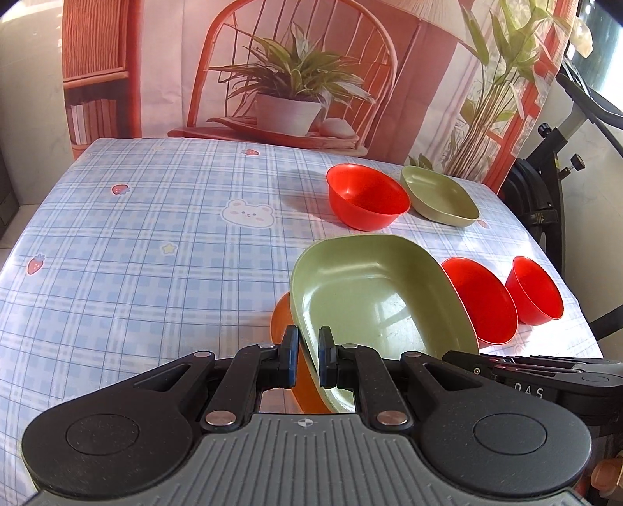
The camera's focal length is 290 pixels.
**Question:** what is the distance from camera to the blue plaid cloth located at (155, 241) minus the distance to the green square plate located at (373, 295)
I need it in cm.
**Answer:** 6.5

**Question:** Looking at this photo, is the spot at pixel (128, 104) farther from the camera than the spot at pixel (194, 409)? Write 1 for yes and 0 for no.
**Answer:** 1

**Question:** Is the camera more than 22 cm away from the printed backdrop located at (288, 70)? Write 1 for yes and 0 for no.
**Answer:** 1

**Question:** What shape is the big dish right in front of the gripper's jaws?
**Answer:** Square with rounded corners

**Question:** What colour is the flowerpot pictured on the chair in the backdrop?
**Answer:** The flowerpot is white.

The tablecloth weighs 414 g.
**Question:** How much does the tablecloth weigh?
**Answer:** 414 g

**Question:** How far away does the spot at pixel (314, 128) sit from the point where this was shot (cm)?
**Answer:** 58.7

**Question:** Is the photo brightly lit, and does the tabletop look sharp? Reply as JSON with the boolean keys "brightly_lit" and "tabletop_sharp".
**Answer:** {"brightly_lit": true, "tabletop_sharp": true}

